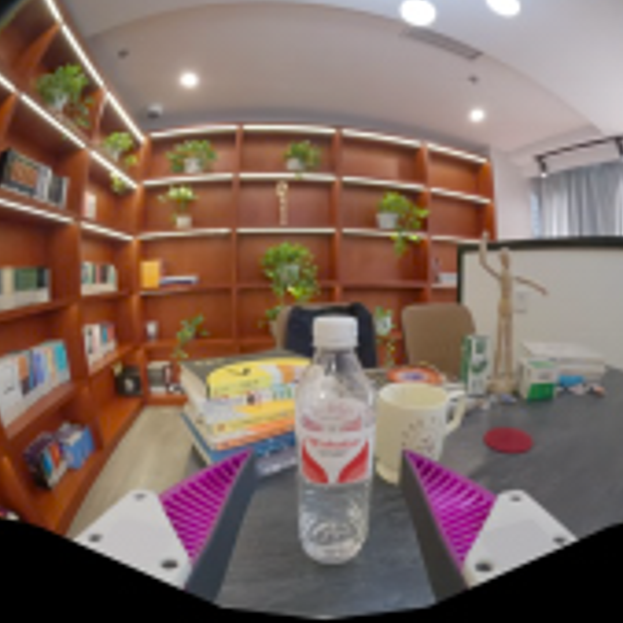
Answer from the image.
**How far does point <517, 414> lie from the point of view of this shot, in m?**
0.51

**Point <562, 164> to point <366, 396>, how far, in m?**
3.49

**Determine the distance from point <396, 211> to point <112, 101>. [m]**
2.38

**Which of point <79, 333> and point <366, 396> is the camera farther from?**
point <79, 333>

**From the camera's point of view, is point <112, 101> more than 3 m away? (Y/N)**
N

